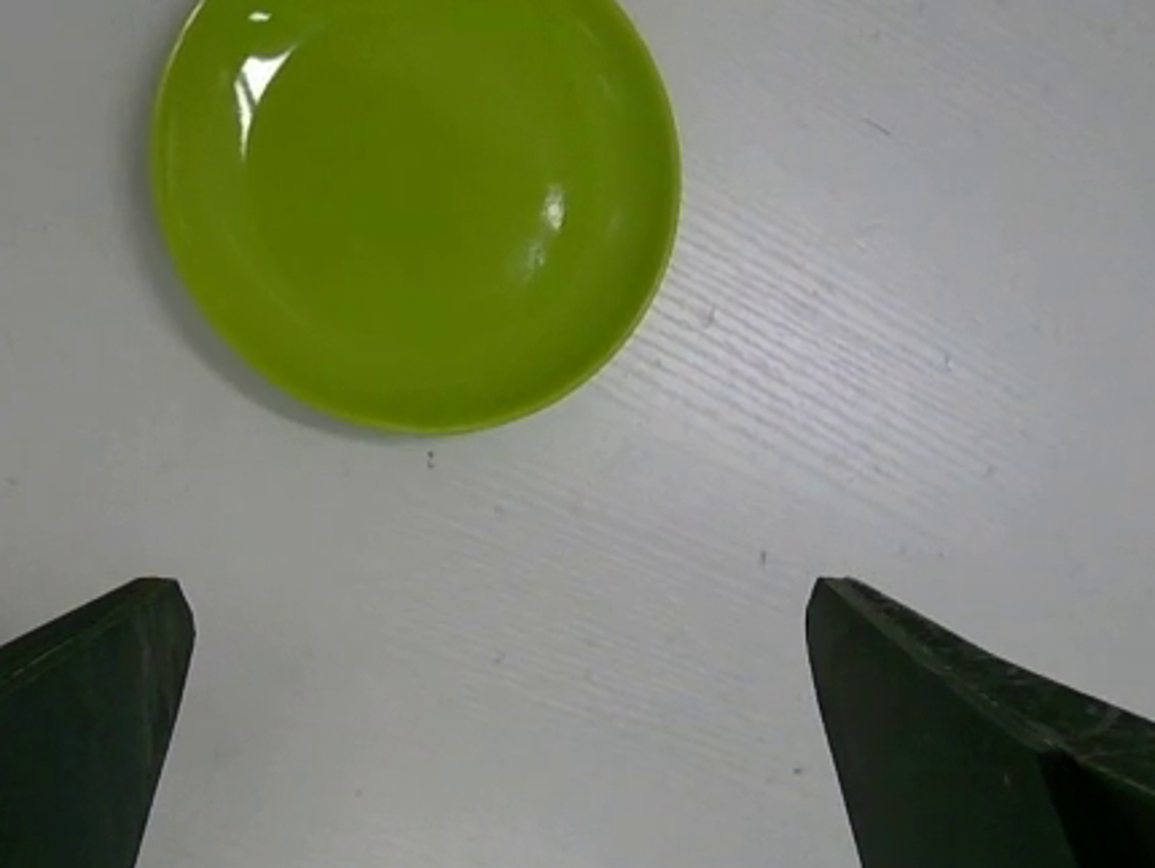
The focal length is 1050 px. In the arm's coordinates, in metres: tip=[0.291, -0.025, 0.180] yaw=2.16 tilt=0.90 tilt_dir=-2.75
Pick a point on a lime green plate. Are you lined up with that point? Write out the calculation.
Lime green plate: pixel (414, 173)
Going straight down, the gripper lands at: (383, 535)
Gap right in the picture ≈ 0.010 m
Gap up in the picture ≈ 0.105 m
Picture right, in the arm's axes = (cos(yaw), sin(yaw)) = (cos(2.16), sin(2.16)) = (-0.556, 0.831)
Picture up, in the arm's axes = (-sin(yaw), cos(yaw)) = (-0.831, -0.556)
Move = gap right · picture right + gap up · picture up = 0.010 · (-0.556, 0.831) + 0.105 · (-0.831, -0.556) = (-0.093, -0.050) m
Target = tip + move = (0.291, -0.025) + (-0.093, -0.050) = (0.198, -0.075) m
Length of the move = √((-0.093)² + (-0.050)²) = 0.106 m
Lined up (within 0.02 m)? 0.106 ≥ 0.02, so no
